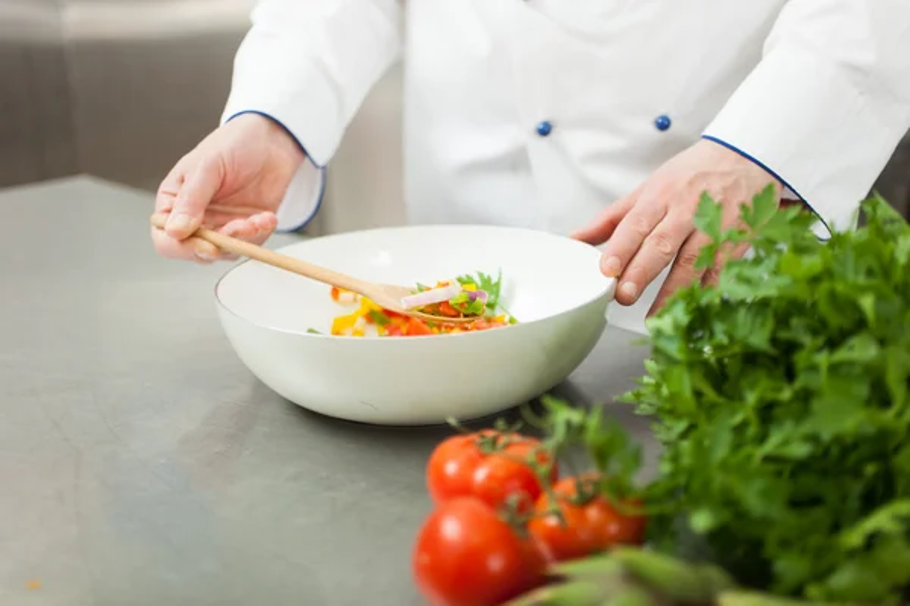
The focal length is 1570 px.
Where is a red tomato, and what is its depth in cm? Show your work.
Location: (486, 468)
Endpoints: (426, 470), (557, 467)
Span in pixels = sqrt((557 - 426)**2 + (470 - 467)**2) = 131 px
Actual span ~ 7.2 cm
Depth = focal length * actual span / span in pixels = 1570 * 7.2 / 131 = 86.3 cm
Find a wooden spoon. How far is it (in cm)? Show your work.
Location: (319, 274)
Endpoints: (152, 217), (467, 323)
Span in pixels = sqrt((467 - 152)**2 + (323 - 217)**2) = 332 px
Actual span ~ 24.3 cm
Depth = focal length * actual span / span in pixels = 1570 * 24.3 / 332 = 114.9 cm
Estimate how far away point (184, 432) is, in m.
1.065
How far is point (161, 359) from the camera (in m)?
1.194
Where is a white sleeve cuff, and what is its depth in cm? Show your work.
Location: (298, 188)
Endpoints: (270, 115), (308, 223)
Span in pixels = sqrt((308 - 270)**2 + (223 - 115)**2) = 114 px
Actual span ~ 10.7 cm
Depth = focal length * actual span / span in pixels = 1570 * 10.7 / 114 = 147.4 cm
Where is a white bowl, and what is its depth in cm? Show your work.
Location: (419, 362)
Endpoints: (228, 335), (604, 311)
Span in pixels = sqrt((604 - 228)**2 + (335 - 311)**2) = 377 px
Actual span ~ 25.0 cm
Depth = focal length * actual span / span in pixels = 1570 * 25.0 / 377 = 104.1 cm
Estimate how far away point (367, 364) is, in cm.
99.3
